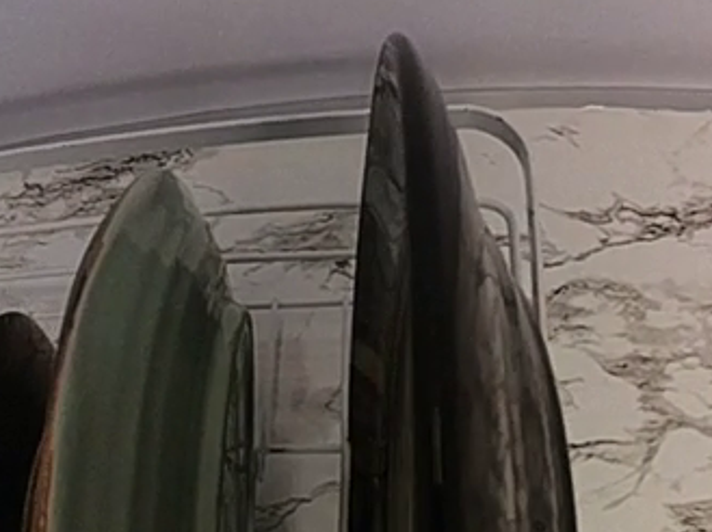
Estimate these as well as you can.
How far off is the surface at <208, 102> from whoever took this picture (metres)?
0.392

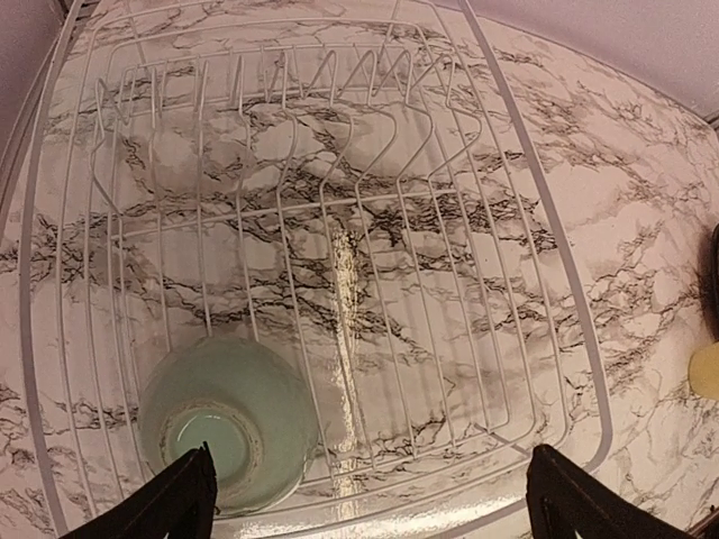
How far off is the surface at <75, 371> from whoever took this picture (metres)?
0.227

